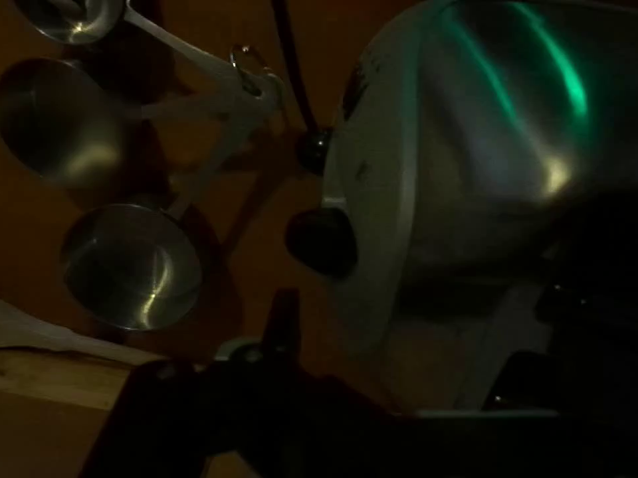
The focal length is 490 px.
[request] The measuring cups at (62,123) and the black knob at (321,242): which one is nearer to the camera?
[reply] the black knob
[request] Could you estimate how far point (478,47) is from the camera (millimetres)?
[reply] 128mm
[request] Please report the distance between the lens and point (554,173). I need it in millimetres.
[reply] 117mm
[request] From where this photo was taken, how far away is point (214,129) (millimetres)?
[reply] 305mm
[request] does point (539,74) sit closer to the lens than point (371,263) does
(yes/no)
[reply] yes
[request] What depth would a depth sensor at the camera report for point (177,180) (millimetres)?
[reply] 326mm
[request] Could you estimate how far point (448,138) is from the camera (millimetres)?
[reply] 127mm
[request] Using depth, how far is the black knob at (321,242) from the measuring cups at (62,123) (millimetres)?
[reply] 224mm
